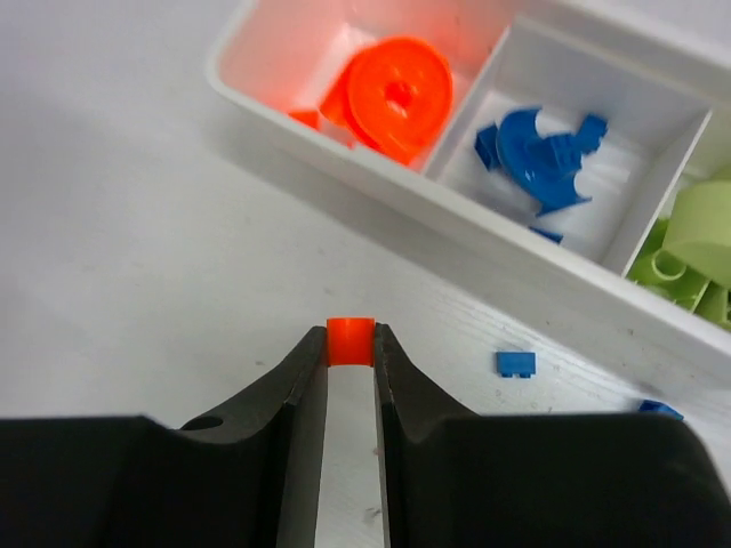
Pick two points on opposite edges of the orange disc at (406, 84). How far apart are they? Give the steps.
Actual size ≈ 4.8 cm
Edge pixels: (365, 136), (434, 51)
Size in pixels = sqrt((434 - 365)^2 + (136 - 51)^2) = 109 px
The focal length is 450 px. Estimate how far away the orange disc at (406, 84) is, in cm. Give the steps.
Depth = focal length * actual size / size in pixels = 450 * 4.8 / 109 = 19.8 cm
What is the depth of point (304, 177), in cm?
23.4
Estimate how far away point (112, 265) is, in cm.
24.0
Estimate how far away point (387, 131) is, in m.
0.21
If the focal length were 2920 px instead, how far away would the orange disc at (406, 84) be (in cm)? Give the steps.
Depth = focal length * actual size / size in pixels = 2920 * 4.8 / 109 = 128.6 cm
